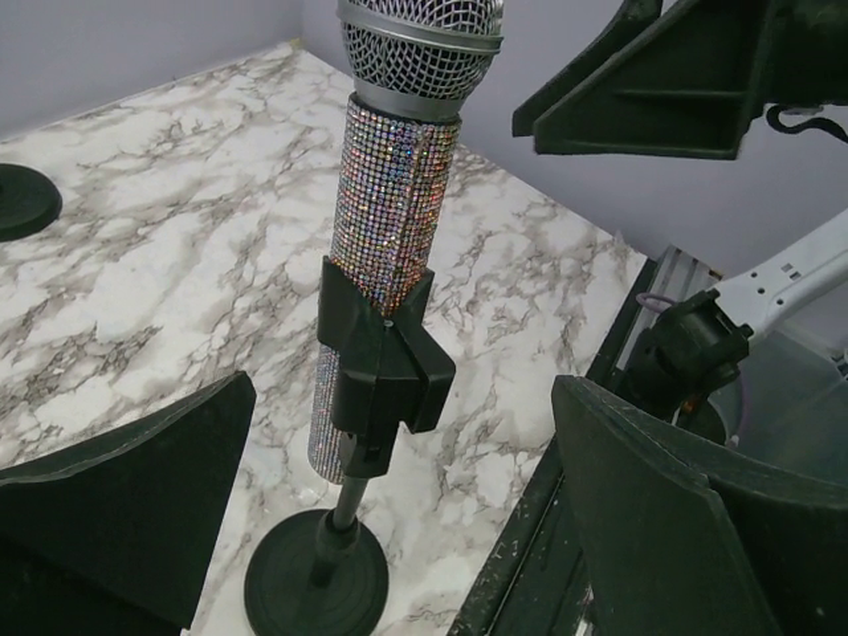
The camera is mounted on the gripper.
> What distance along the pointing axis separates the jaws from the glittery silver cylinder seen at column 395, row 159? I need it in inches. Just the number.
2.6
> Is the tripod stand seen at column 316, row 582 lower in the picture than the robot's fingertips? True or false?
True
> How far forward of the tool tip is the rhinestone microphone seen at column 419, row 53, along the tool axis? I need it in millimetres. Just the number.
69
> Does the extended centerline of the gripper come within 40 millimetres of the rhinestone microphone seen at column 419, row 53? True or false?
False
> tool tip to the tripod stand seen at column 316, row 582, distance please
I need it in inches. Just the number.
12.2
